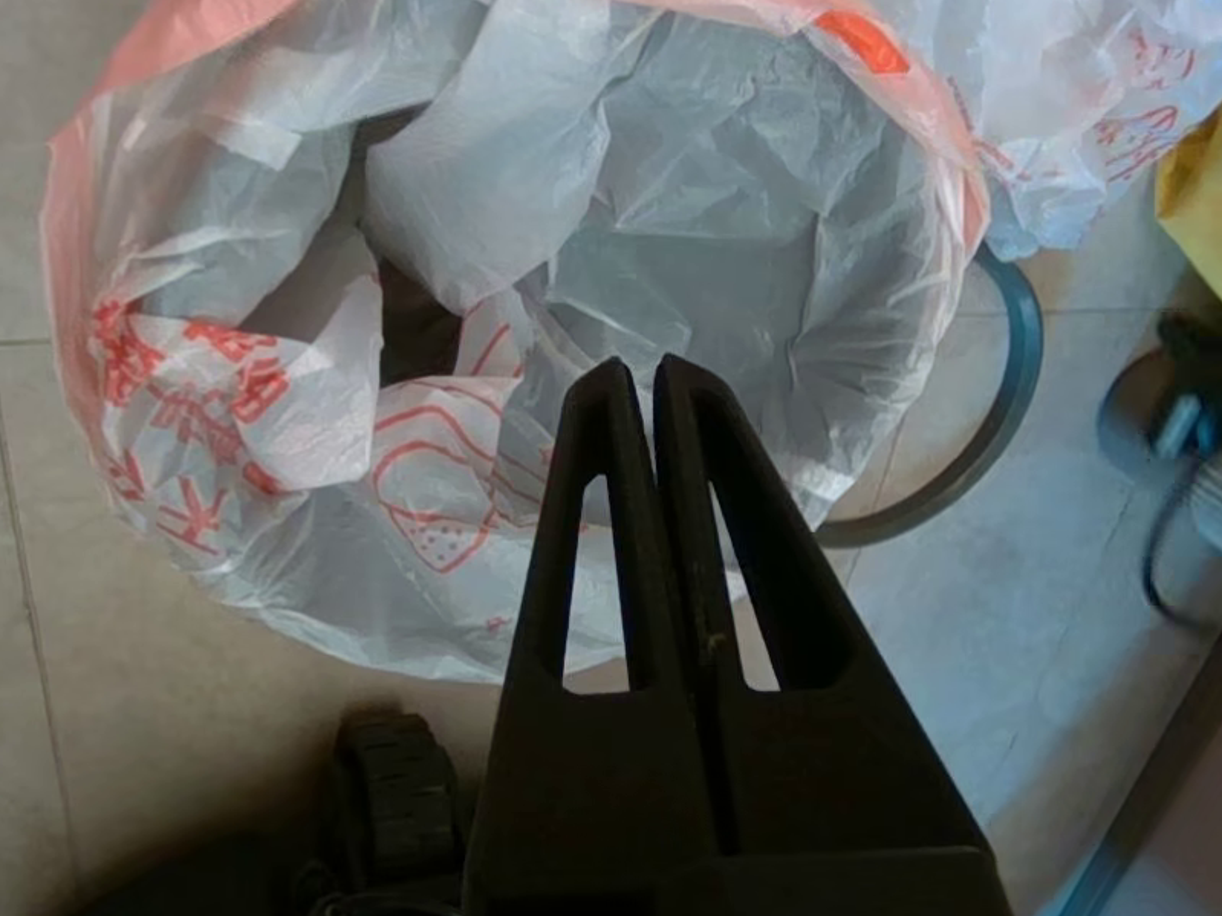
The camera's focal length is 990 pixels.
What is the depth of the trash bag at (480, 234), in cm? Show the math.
Physical size ≈ 22.7 cm
Endpoints: (85, 430), (888, 32)
Size in the image = sqrt((888 - 85)^2 + (430 - 32)^2) = 896 px
Depth = focal length * physical size / size in the image = 990 * 22.7 / 896 = 25.1 cm
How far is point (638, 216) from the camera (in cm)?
33.0
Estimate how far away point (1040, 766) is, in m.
1.109
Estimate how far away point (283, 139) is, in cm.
23.0
